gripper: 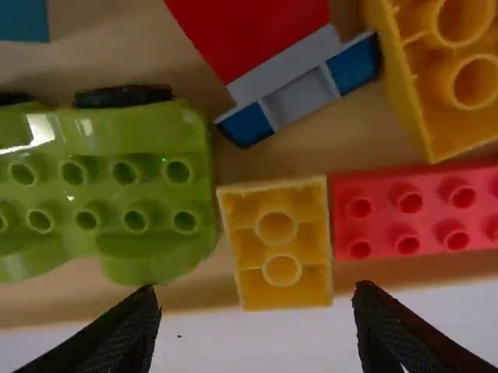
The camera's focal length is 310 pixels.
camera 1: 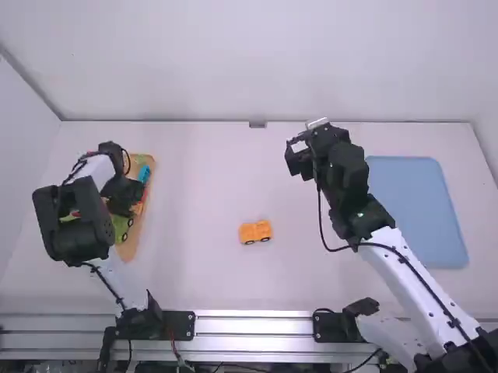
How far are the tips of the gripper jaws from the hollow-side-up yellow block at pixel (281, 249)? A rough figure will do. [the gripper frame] Measured at the fingertips, my distance to the hollow-side-up yellow block at pixel (281, 249) is 0.02 m.
